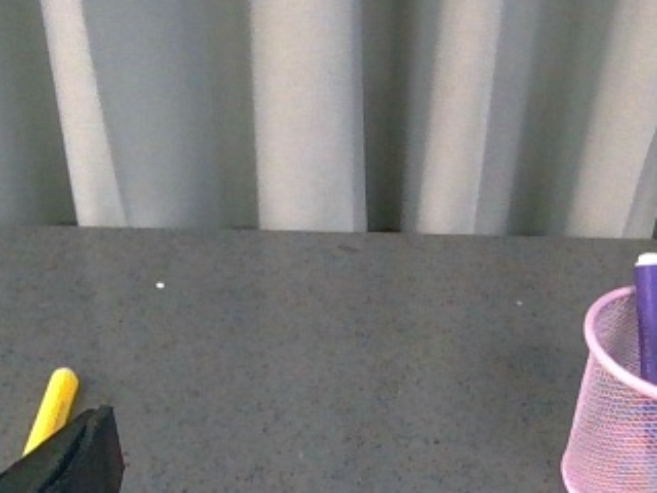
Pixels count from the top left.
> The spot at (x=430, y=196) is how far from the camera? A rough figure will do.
approximately 26 in
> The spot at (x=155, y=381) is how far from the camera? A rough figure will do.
approximately 20 in
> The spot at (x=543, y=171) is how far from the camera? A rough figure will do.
approximately 26 in
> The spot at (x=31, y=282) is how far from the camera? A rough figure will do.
approximately 23 in
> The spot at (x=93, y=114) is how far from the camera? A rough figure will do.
approximately 24 in
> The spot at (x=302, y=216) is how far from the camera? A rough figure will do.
approximately 26 in
